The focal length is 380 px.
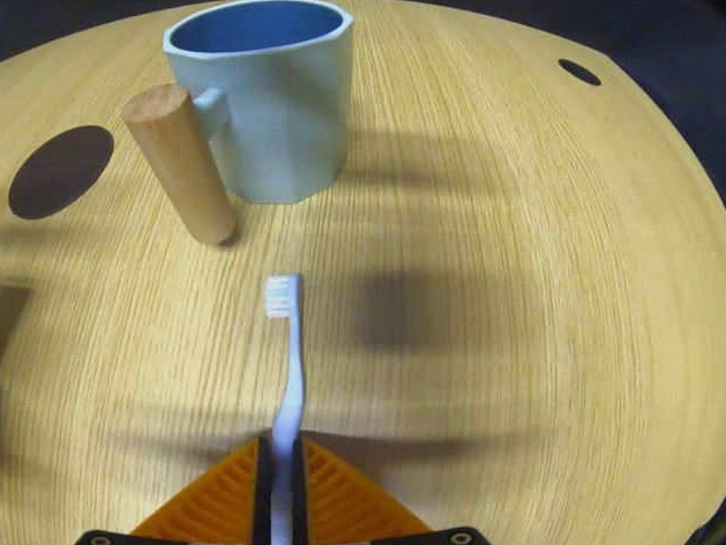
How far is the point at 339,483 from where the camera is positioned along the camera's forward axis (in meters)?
0.098

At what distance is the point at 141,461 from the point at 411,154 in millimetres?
252

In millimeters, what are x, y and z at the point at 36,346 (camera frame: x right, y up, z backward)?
(-181, -43, -151)

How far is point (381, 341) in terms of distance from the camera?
0.179 meters

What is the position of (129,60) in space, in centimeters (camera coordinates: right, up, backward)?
(-21.7, 26.7, -28.7)

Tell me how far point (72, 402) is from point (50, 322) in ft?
0.185

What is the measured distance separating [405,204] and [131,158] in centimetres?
18.5

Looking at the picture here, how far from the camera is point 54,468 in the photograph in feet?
0.403

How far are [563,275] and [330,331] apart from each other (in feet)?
0.482

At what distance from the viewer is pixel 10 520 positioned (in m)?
0.097

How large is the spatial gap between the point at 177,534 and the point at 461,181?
0.789ft

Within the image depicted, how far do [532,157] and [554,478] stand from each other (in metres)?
0.234

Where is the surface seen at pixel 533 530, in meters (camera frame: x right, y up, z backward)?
(0.107, -0.146, -0.144)

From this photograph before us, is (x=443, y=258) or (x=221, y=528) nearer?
(x=221, y=528)

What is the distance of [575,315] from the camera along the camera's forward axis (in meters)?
0.200

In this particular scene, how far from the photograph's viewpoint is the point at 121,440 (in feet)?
0.455

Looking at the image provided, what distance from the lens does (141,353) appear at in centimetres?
16.0

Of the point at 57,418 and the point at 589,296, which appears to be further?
the point at 589,296

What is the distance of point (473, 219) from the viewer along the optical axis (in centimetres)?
21.8

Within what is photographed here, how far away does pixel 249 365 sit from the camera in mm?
166
